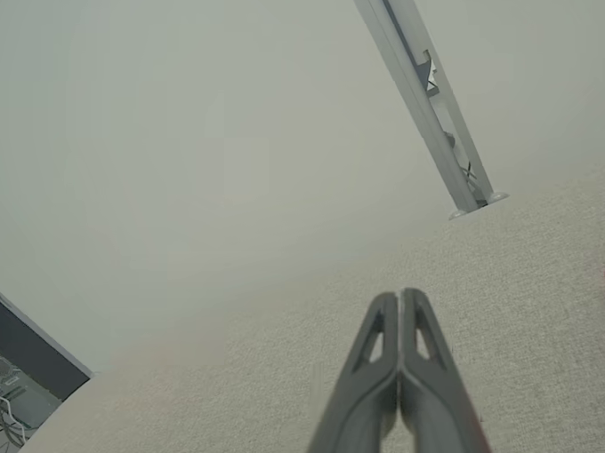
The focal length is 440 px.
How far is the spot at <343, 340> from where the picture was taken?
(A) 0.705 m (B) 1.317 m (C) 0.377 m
(C)
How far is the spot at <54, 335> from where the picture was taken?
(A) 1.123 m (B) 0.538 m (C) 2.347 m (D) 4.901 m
(A)
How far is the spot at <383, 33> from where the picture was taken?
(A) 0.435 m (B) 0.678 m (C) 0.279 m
(B)
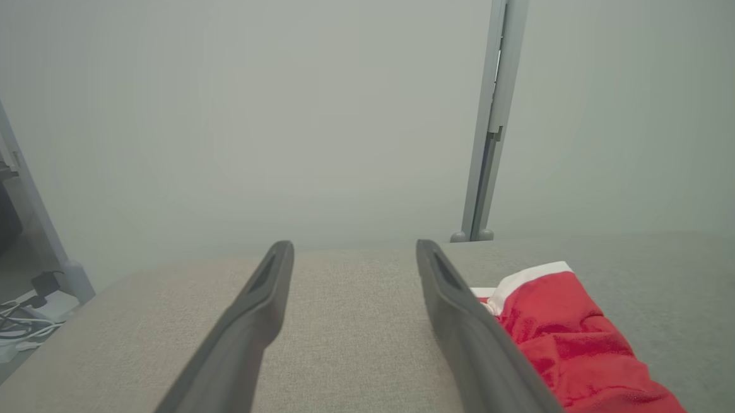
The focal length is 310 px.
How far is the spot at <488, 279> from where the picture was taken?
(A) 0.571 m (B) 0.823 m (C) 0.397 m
(C)
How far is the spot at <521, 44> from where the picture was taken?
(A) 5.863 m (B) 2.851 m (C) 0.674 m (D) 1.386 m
(C)
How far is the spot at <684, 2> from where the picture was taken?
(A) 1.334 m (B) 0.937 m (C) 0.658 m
(C)
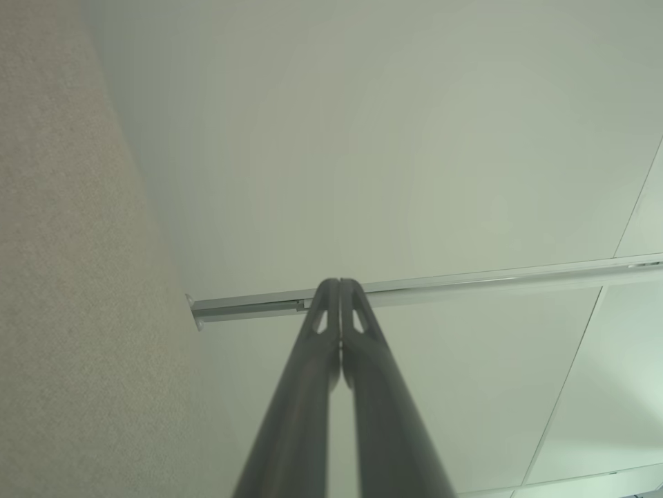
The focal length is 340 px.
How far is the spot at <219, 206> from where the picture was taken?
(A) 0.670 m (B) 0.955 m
(A)
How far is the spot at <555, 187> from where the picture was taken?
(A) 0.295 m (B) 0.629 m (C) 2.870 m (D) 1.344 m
(B)
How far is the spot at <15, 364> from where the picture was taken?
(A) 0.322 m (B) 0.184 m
(B)
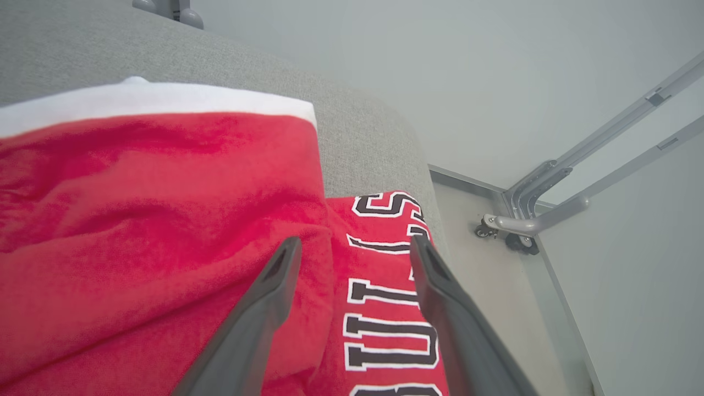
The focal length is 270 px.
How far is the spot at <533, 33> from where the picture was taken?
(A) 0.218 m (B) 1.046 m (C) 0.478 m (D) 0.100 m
(C)
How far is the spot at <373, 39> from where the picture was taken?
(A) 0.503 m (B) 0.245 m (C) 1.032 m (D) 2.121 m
(A)
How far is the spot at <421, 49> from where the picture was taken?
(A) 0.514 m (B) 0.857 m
(A)
